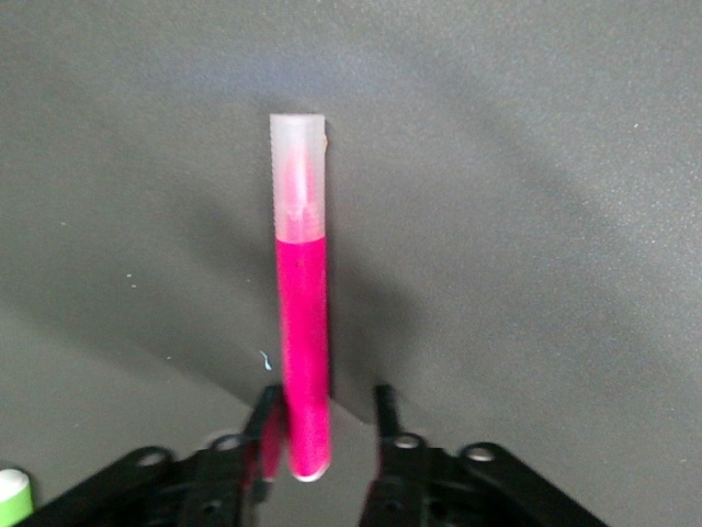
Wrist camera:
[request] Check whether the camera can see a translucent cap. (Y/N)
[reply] Y
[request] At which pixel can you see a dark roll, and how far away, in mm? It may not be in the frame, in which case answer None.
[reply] None
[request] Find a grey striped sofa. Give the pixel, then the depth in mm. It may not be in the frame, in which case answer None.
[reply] None
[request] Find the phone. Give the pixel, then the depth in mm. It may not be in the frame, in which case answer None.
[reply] None
